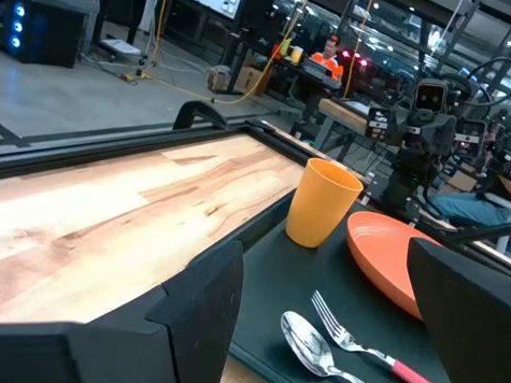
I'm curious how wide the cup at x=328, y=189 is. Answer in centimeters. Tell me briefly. Looks like 6.8 centimeters.
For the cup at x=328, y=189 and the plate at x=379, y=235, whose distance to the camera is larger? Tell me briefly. The plate is further.
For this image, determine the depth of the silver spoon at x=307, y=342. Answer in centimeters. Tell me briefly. The depth is 28.5 centimeters.
